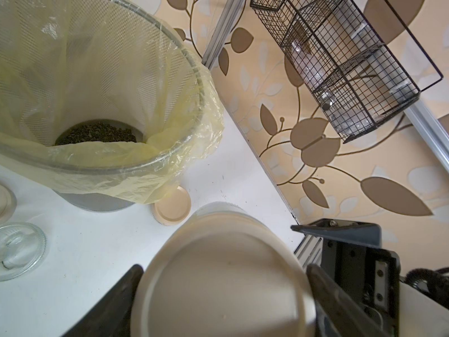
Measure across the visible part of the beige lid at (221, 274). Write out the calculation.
Actual span ≈ 6.7 cm
Edges: (143, 274), (304, 274)
Span in pixels = 304 - 143 = 161 px
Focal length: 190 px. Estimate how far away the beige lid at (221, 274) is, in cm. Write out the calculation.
Depth = focal length × actual span / span in pixels = 190 × 6.7 / 161 = 7.9 cm
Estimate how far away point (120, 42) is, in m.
0.308
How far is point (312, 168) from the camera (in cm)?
61.7
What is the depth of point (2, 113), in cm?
21.3
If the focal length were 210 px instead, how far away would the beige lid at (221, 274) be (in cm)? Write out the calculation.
Depth = focal length × actual span / span in pixels = 210 × 6.7 / 161 = 8.7 cm
